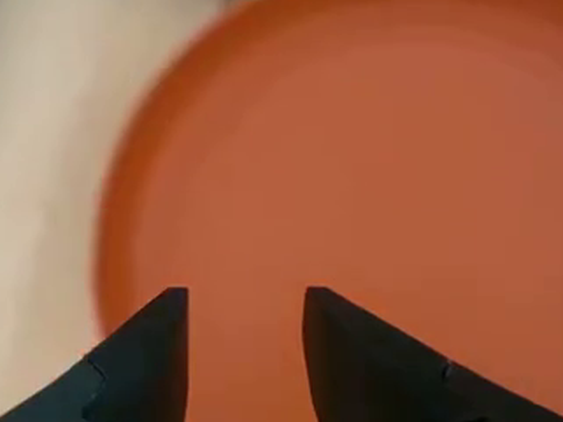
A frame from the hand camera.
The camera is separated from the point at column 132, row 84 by 21.9 cm.
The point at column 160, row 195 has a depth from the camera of 19.6 cm.
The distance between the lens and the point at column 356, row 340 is 8.4 cm.
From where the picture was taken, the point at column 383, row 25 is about 20.9 cm away.
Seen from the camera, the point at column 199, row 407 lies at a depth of 18.5 cm.
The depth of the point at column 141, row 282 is 18.9 cm.
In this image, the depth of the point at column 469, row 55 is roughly 20.9 cm.
